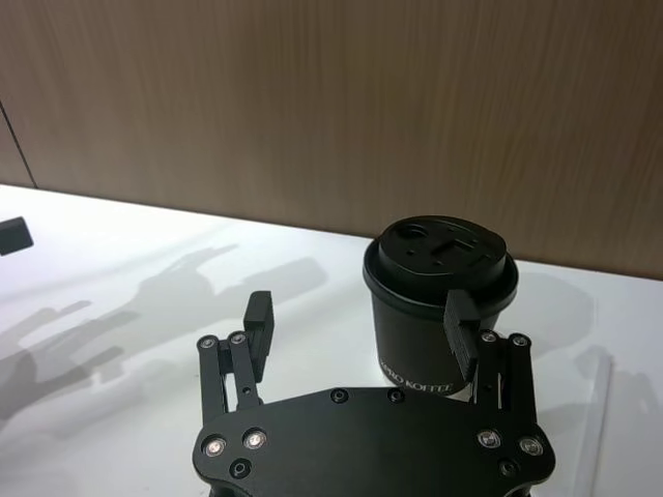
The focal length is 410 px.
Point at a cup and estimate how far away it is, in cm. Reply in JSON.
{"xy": [414, 310], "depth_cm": 21.4}
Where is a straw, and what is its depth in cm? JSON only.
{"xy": [598, 414], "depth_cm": 26.2}
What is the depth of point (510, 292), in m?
0.219
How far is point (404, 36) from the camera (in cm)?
34.4
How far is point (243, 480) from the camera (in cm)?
9.8
